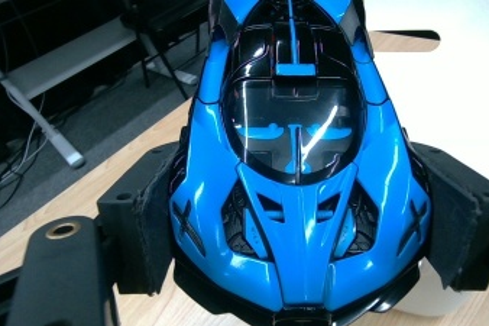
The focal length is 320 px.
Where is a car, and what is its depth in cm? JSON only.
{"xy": [301, 206], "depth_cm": 7.8}
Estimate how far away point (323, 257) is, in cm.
7.4
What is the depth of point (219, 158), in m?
0.083
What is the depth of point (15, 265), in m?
0.345
